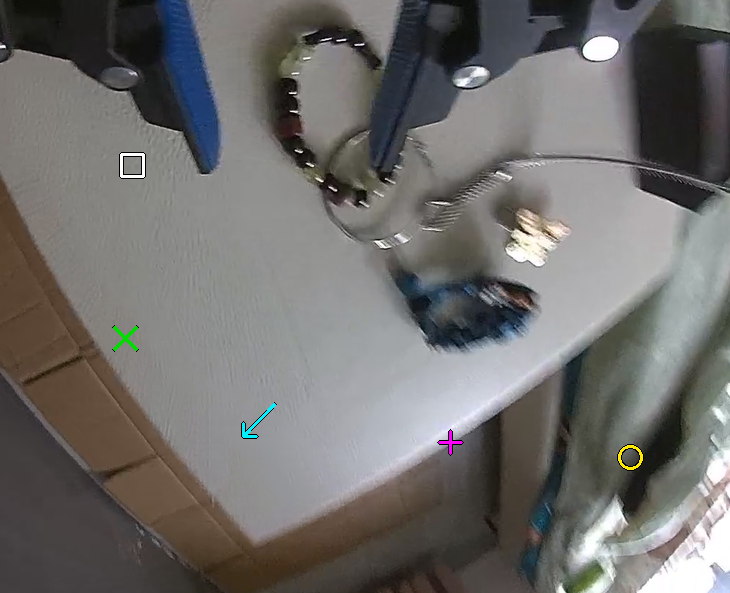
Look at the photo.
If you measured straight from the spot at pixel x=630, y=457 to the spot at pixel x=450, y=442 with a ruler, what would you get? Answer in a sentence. The distance separating the spot at pixel x=630, y=457 and the spot at pixel x=450, y=442 is roughly 547 mm.
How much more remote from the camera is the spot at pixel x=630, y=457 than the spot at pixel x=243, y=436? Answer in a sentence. From the viewpoint, the spot at pixel x=630, y=457 is farther than the spot at pixel x=243, y=436 by approximately 423 mm.
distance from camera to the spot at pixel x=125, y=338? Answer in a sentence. The range from the camera to the spot at pixel x=125, y=338 is 162 mm.
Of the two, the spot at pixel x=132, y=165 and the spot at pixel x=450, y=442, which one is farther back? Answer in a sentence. Comparing the spot at pixel x=132, y=165 with the spot at pixel x=450, y=442, the object at greater depth is the spot at pixel x=450, y=442.
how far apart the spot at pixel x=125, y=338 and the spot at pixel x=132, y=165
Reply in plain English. Straight-line distance, the spot at pixel x=125, y=338 to the spot at pixel x=132, y=165: 70 mm.
